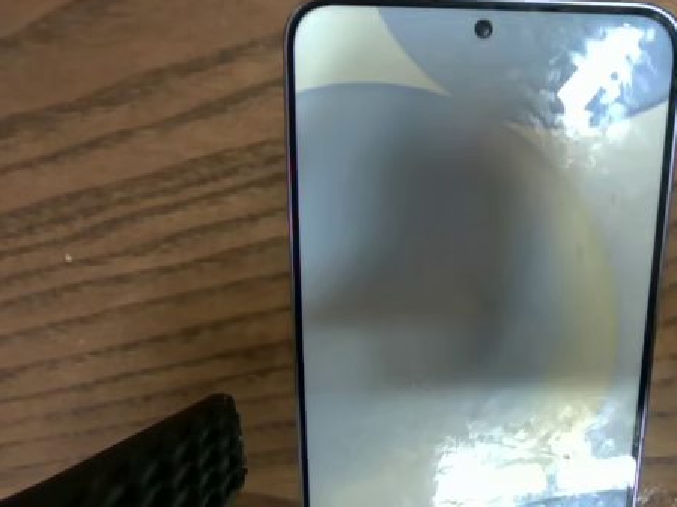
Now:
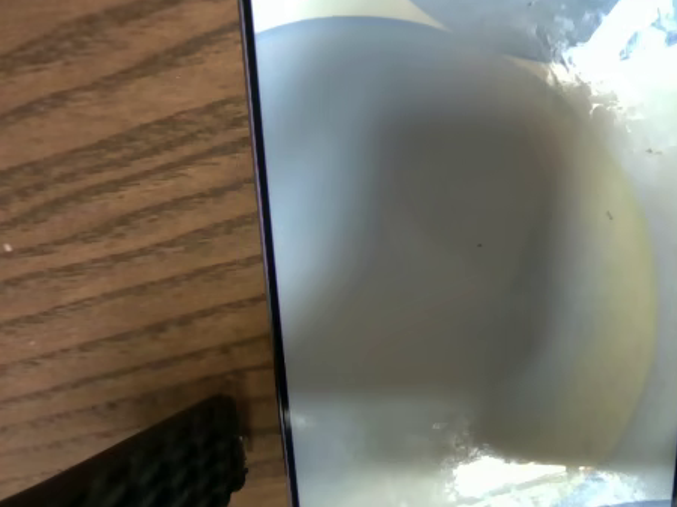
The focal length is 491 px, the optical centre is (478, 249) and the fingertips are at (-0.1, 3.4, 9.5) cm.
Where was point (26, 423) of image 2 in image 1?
[69, 411]
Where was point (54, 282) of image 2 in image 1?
[106, 288]
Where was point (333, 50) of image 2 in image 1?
[358, 106]
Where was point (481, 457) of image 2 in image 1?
[468, 450]
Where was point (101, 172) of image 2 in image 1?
[154, 197]
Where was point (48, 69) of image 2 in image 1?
[117, 111]
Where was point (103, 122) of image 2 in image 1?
[159, 156]
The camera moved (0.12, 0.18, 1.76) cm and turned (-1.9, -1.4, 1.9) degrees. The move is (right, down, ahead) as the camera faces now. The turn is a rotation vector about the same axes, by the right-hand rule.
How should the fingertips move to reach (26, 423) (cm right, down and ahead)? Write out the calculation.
Same point in image 1: (69, 411)
Lens distortion: small
With the camera's turn undone = (69, 411) rotated by (1.9, 1.4, -1.9) degrees = (98, 403)
Parallax in x = 98 - 26 = 72 px
Pixels from centre = 98 - 478 = -380 px
Depth = (focal length × move right - pixels from centre × move ahead) / parallax = (491 × 0.12 - (-380) × 1.76) / 72 = (58.92 - (-668.8)) / 72 = 727.72 / 72 = 10.1 cm
Right of the camera = (x - centre x) × depth / focal length = (26 - 478) × 10.1 / 491 = -9.3 cm
Down from the camera = (y - centre y) × depth / focal length = (423 - 249) × 10.1 / 491 = 3.6 cm
From the fingertips = (right, down, depth) - fingertips = (-9.3, 3.6, 10.1) - (-0.1, 3.4, 9.5) = (-9.2, 0.2, 0.6) cm
Between the fingers? no
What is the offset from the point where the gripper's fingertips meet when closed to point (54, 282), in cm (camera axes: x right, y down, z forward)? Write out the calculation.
Same point in image 1: (106, 288)
Lens distortion: small
With the camera's turn undone = (106, 288) rotated by (1.9, 1.4, -1.9) degrees = (127, 283)
Parallax in x = 127 - 54 = 73 px
Pixels from centre = 127 - 478 = -351 px
Depth = (focal length × move right - pixels from centre × move ahead) / parallax = (491 × 0.12 - (-351) × 1.76) / 73 = (58.92 - (-617.76)) / 73 = 676.68 / 73 = 9.3 cm
Right of the camera = (x - centre x) × depth / focal length = (54 - 478) × 9.3 / 491 = -8.0 cm
Down from the camera = (y - centre y) × depth / focal length = (282 - 249) × 9.3 / 491 = 0.6 cm
From the fingertips = (right, down, depth) - fingertips = (-8.0, 0.6, 9.3) - (-0.1, 3.4, 9.5) = (-7.9, -2.8, -0.2) cm
Between the fingers? no
